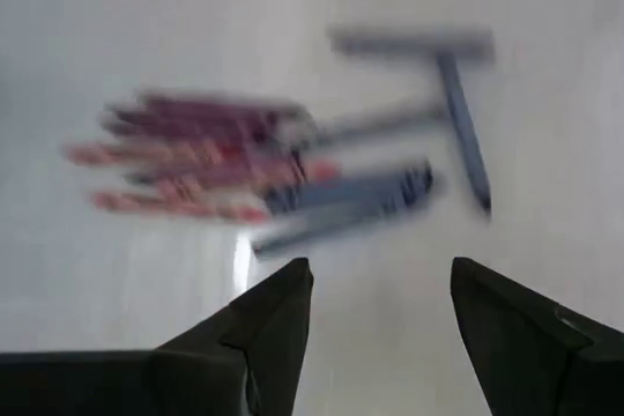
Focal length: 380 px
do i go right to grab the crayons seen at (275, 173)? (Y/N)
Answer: N
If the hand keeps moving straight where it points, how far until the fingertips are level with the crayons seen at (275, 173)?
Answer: roughly 0.090 m
